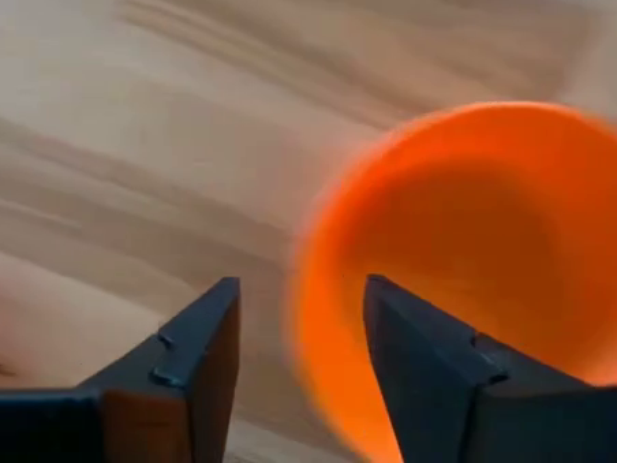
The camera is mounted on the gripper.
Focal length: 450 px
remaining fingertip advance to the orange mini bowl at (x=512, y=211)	2.2 in
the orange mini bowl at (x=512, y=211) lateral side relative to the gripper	right
